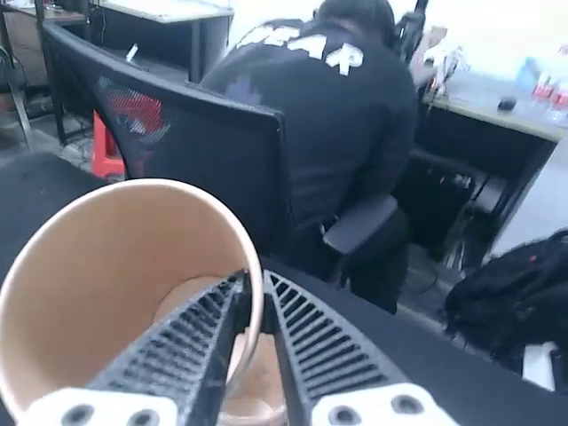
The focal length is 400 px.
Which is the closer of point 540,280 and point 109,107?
point 109,107

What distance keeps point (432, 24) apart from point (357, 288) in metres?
1.068

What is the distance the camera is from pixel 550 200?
4.026 ft

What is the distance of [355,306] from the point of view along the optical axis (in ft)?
1.603

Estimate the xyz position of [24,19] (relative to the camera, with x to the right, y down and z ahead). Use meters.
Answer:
(-1.284, -0.955, 2.024)

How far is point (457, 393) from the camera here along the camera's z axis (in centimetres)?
41.3

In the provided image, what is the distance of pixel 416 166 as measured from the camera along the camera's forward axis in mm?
1401

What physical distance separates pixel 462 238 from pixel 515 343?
47.7 centimetres

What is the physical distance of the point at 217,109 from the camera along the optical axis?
493mm

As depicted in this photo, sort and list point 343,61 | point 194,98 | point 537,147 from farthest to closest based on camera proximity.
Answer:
point 537,147, point 343,61, point 194,98

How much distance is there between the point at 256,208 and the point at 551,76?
1.348 meters

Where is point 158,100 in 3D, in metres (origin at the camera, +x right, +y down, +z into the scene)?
(-0.156, -0.140, 0.523)

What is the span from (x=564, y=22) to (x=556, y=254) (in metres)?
0.900

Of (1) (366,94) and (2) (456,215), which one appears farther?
(2) (456,215)

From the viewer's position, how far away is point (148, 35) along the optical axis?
2.172 meters

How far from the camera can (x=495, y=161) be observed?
1.350 m

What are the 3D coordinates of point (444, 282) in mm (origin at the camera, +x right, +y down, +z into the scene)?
(595, 268, 1455)

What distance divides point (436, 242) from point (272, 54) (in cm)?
98.6

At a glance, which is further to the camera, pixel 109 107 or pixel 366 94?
pixel 366 94

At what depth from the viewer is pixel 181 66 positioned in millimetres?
2278

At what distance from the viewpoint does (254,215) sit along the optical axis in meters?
0.668

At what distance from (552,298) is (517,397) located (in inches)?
24.36

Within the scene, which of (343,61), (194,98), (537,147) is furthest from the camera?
(537,147)
